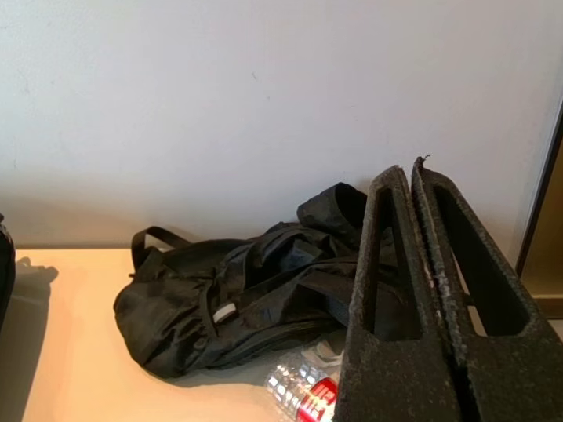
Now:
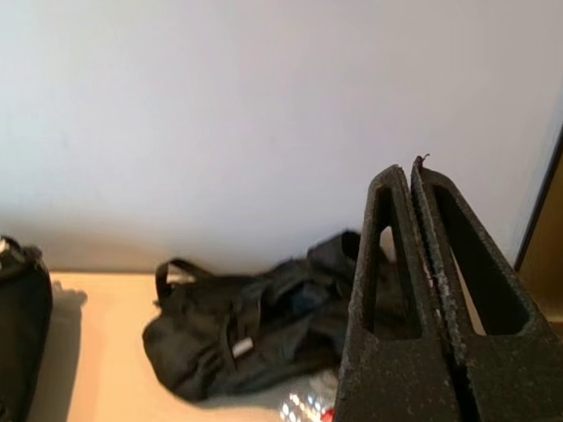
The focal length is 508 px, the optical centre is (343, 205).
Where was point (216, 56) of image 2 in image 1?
out of view
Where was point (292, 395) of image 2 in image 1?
[281, 367]
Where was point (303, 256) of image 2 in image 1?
[293, 217]
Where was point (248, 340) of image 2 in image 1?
[230, 305]
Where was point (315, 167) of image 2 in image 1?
[303, 106]
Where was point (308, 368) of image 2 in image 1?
[298, 331]
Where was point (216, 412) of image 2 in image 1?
[196, 390]
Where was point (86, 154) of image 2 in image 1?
[48, 99]
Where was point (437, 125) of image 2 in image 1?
[439, 47]
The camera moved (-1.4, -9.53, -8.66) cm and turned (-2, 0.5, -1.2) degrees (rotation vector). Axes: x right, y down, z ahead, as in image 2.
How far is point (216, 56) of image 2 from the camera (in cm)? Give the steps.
In image 1: out of view, so can't triangulate
Depth ≈ 59.9 cm
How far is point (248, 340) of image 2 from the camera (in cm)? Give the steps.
In image 1: (230, 305)
Lens distortion: small
With the camera's turn undone = (230, 305) rotated by (2, -0.5, 1.2) degrees = (224, 284)
Shift in y = 284 − 340 = -56 px
Pixels from centre = 284 − 205 = 79 px
Depth = (focal length × move down − pixels from centre × move ahead) ÷ shift = (508 × (-9.53) − 79 × (-8.66)) ÷ (-56) = (-4841.24 − (-684.14)) ÷ (-56) = -4157.1 ÷ (-56) = 74.2 cm
